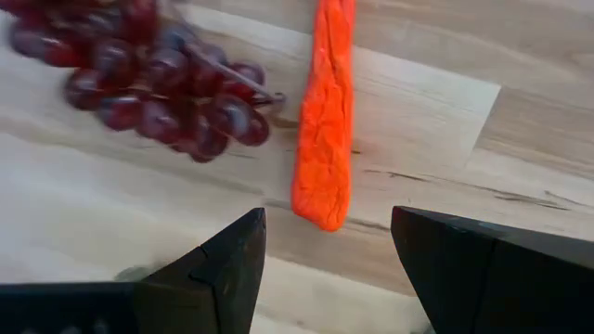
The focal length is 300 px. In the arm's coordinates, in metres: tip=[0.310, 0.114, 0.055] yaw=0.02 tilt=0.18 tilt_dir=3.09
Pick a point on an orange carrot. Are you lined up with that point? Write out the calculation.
Orange carrot: pixel (320, 194)
Spot straight below the gripper: (340, 181)
Gap right in the image ≈ -0.009 m
Gap up in the image ≈ -0.007 m
Image right, in the arm's axes = (cos(yaw), sin(yaw)) = (cos(0.02), sin(0.02)) = (1.000, 0.020)
Image up, in the arm's axes = (-sin(yaw), cos(yaw)) = (-0.020, 1.000)
Move = gap right · image right + gap up · image up = -0.009 · (1.000, 0.020) + (-0.007) · (-0.020, 1.000) = (-0.009, -0.007) m
Goal = tip + move = (0.310, 0.114) + (-0.009, -0.007) = (0.301, 0.107) m
Length of the move = √((-0.009)² + (-0.007)²) = 0.011 m
Lined up (within 0.02 m)? 0.011 < 0.02, so yes
